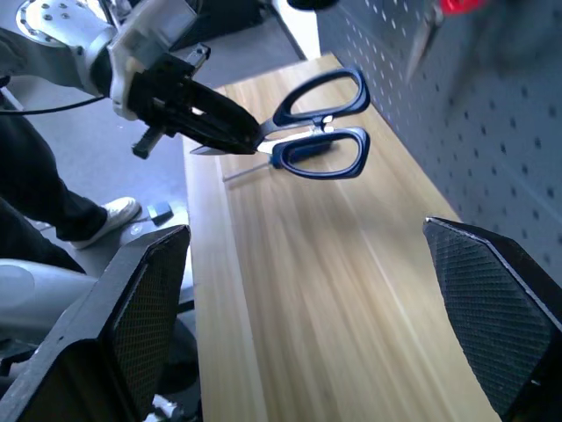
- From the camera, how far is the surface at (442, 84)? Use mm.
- 316 mm
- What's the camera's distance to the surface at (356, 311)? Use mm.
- 314 mm
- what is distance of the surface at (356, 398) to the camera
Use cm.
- 26.8 cm
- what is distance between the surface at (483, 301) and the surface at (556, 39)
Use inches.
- 7.7 in
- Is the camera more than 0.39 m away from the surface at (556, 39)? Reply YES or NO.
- NO
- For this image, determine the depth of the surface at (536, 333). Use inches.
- 2.4 in
